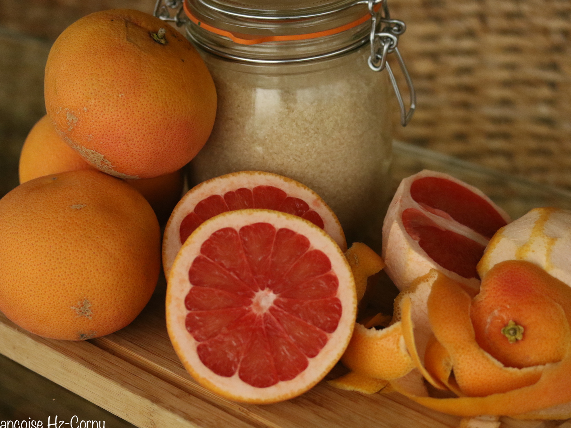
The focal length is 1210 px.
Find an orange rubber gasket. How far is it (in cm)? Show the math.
Position in the image: (274, 38)
Endpoints: (197, 25), (380, 8)
Apparent span = sqrt((380 - 197)^2 + (25 - 8)^2) = 184 px
Physical span ≈ 10.6 cm
Depth = focal length * physical span / apparent span = 1210 * 10.6 / 184 = 69.7 cm
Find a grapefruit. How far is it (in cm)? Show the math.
Position in the image: (259, 304)
Endpoints: (252, 402), (266, 210)
Apparent span = sqrt((266 - 252)^2 + (402 - 210)^2) = 193 px
Physical span ≈ 10.0 cm
Depth = focal length * physical span / apparent span = 1210 * 10.0 / 193 = 62.7 cm
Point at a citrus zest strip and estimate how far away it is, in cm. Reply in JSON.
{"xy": [520, 396], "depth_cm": 59.9}
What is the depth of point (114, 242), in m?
0.65
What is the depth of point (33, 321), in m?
0.66
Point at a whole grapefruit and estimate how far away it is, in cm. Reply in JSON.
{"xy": [71, 255], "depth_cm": 63.9}
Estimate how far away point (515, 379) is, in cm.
60.5
